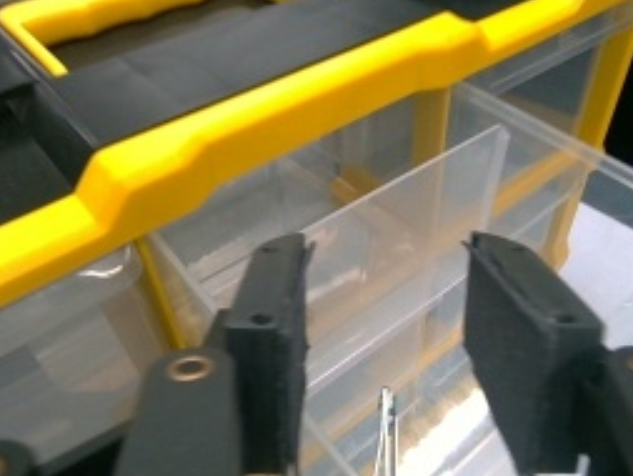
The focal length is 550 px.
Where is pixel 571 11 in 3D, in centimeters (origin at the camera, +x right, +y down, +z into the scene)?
(10.0, -8.8, 21.0)

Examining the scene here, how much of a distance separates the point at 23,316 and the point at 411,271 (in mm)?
124

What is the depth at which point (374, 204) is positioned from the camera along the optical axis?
15.9cm

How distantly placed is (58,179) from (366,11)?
11.8cm

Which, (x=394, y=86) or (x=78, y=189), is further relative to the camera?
(x=394, y=86)

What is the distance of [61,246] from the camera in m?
0.13

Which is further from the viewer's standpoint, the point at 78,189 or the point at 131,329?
the point at 131,329

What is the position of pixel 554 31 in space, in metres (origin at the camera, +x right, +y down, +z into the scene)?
(0.092, -0.080, 0.209)

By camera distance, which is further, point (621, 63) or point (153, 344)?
point (621, 63)

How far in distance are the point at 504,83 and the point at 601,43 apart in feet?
0.30

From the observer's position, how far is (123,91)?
0.16 m

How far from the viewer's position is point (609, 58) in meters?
0.27

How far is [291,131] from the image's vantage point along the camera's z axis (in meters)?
0.16

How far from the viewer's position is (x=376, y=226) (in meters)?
0.17

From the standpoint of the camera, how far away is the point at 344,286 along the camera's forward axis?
6.87 inches

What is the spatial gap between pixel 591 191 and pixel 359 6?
0.10 meters

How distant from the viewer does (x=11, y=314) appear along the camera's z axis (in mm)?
127

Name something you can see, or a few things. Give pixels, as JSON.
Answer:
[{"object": "clear drawer", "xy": [601, 216]}]
